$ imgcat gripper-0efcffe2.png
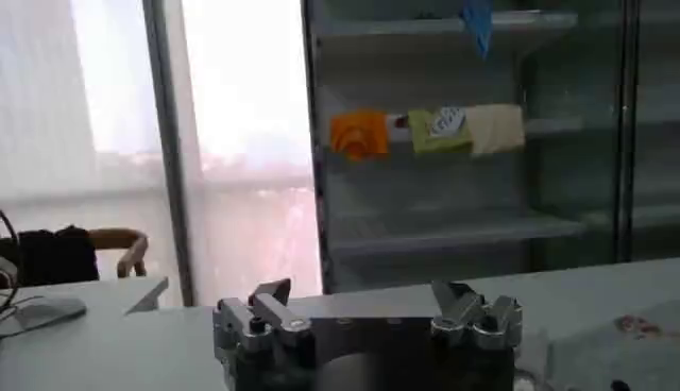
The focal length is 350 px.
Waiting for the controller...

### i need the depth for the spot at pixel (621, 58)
In this image, the depth of the spot at pixel (621, 58) is roughly 104cm.

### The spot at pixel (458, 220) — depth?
The spot at pixel (458, 220) sits 136cm from the camera.

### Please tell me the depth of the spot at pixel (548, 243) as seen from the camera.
The estimated depth of the spot at pixel (548, 243) from the camera is 146cm.

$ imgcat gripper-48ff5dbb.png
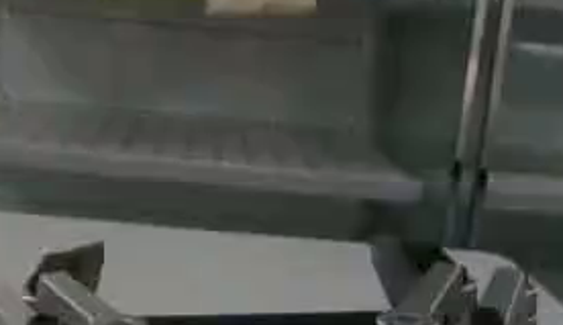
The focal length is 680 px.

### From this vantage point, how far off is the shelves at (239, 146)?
Measured from the camera, the shelves at (239, 146) are 133cm away.

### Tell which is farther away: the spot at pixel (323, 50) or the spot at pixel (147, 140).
As for the spot at pixel (323, 50) and the spot at pixel (147, 140), the farther away is the spot at pixel (323, 50).

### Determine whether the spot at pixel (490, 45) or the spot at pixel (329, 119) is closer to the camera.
In the comparison between the spot at pixel (490, 45) and the spot at pixel (329, 119), the closer to the camera is the spot at pixel (490, 45).

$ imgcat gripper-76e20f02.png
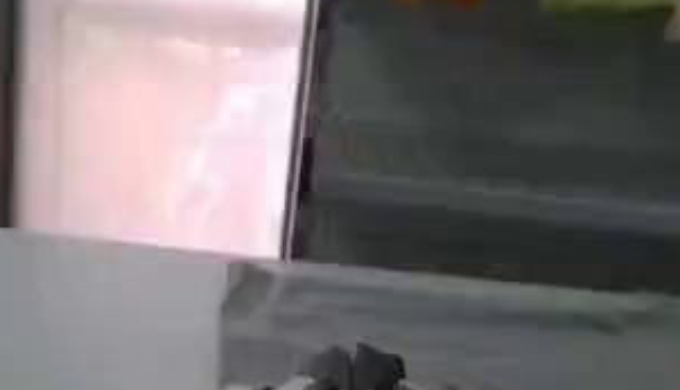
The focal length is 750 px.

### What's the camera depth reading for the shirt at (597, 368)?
The z-distance from the camera to the shirt at (597, 368) is 50cm.

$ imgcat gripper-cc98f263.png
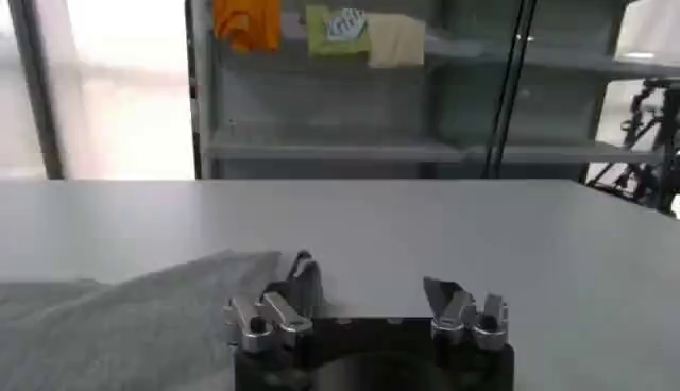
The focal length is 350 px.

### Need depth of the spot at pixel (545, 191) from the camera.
The estimated depth of the spot at pixel (545, 191) from the camera is 66cm.

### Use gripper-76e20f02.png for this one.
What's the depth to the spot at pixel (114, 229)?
The camera sees the spot at pixel (114, 229) at a depth of 177cm.

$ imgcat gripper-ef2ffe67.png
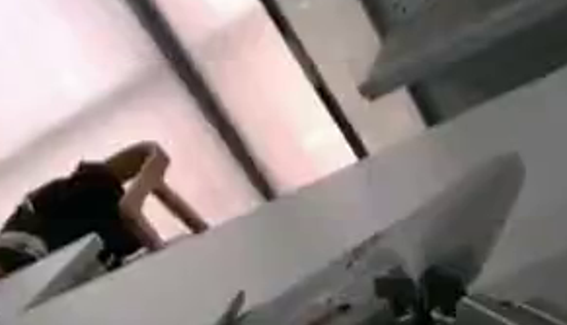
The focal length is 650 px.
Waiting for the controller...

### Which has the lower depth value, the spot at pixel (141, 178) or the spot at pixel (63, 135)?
Looking at the spot at pixel (141, 178) and the spot at pixel (63, 135), the camera sits closer to the spot at pixel (141, 178).

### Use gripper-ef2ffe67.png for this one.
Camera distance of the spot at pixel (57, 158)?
The depth at the spot at pixel (57, 158) is 240cm.

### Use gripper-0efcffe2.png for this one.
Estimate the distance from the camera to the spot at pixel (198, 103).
Seen from the camera, the spot at pixel (198, 103) lies at a depth of 164cm.

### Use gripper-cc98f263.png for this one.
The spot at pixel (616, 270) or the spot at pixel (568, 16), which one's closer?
Comparing how far the spot at pixel (568, 16) and the spot at pixel (616, 270) are from the camera, the nearer is the spot at pixel (616, 270).

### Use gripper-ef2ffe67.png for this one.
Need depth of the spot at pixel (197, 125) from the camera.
The camera sees the spot at pixel (197, 125) at a depth of 213cm.

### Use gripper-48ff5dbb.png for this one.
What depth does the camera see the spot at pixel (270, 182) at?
The spot at pixel (270, 182) lies at roughly 119cm from the camera.

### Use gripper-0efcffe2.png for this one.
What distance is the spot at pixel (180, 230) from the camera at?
From where the picture was taken, the spot at pixel (180, 230) is about 170cm away.

